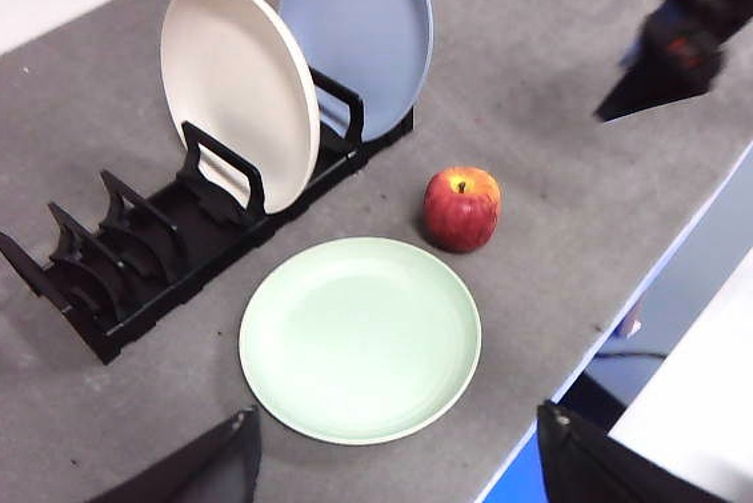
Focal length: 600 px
**Question:** How wide does the green plate measure?
(1) 19.9 cm (2) 11.9 cm
**Answer:** 1

**Question:** Width across the apple, please.
(1) 26.2 cm (2) 6.8 cm (3) 13.3 cm (4) 51.3 cm
**Answer:** 2

**Question:** Give the 3D distance separating the green plate at (361, 332) and the rack at (113, 279).
(1) 22.3 cm (2) 98.6 cm (3) 207.0 cm (4) 46.9 cm
**Answer:** 1

**Question:** Need depth of the apple from the camera.
(1) 53.3 cm (2) 88.6 cm
**Answer:** 1

